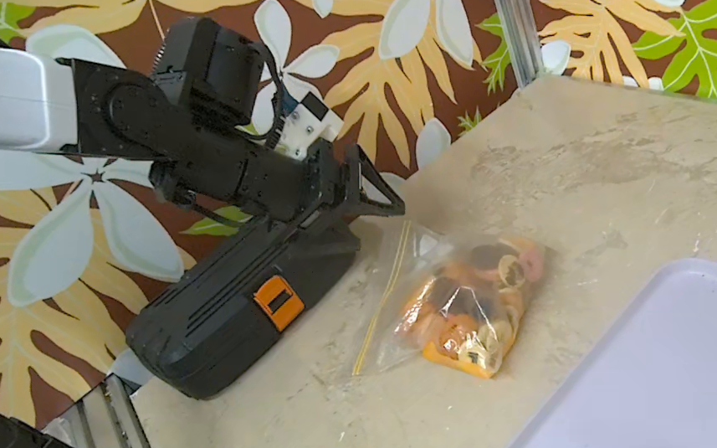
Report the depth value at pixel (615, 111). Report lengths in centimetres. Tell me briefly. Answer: The distance between the lens and pixel (615, 111) is 71 centimetres.
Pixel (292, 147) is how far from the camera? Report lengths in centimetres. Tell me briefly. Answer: The camera sees pixel (292, 147) at a depth of 62 centimetres.
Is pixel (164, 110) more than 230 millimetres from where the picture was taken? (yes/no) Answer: Yes
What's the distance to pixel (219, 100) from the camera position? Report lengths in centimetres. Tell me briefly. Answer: The range from the camera to pixel (219, 100) is 52 centimetres.
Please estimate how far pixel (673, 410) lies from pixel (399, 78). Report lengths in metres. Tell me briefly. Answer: distance from pixel (673, 410) to pixel (399, 78) is roughly 0.61 metres
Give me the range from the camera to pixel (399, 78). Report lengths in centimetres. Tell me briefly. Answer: Pixel (399, 78) has a depth from the camera of 85 centimetres.
